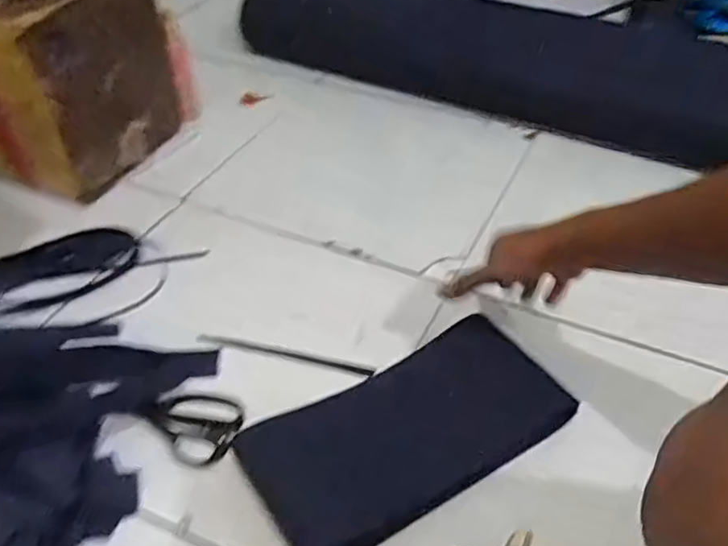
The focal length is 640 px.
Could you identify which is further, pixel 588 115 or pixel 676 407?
pixel 588 115

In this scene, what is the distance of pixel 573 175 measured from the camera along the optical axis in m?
1.04

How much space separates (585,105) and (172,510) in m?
1.19

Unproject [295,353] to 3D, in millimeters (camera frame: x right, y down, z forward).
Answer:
(-75, 90, 688)

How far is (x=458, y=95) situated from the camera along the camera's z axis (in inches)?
58.27

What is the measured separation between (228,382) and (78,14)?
0.50 metres

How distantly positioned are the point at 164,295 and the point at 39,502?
31.0 cm

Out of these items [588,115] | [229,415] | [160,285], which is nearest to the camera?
[229,415]

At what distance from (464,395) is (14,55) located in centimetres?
65.3

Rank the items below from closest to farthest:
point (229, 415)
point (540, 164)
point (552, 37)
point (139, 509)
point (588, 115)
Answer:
point (139, 509)
point (229, 415)
point (540, 164)
point (552, 37)
point (588, 115)

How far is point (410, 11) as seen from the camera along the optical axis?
4.412 feet

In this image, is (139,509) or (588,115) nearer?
(139,509)

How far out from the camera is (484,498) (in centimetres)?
55.2

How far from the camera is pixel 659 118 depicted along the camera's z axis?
1.35 m

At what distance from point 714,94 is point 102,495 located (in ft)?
4.19

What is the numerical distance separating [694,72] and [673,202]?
0.91m

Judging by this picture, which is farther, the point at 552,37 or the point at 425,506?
the point at 552,37

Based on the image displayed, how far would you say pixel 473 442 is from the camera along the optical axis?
0.59m

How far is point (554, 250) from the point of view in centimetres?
53.7

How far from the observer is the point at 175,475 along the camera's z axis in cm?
57.0

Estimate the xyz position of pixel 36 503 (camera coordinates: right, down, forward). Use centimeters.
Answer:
(-27.7, 19.6, 51.9)

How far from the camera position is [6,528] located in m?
0.50

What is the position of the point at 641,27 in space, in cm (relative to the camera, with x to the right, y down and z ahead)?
(50.9, -44.2, 122.5)
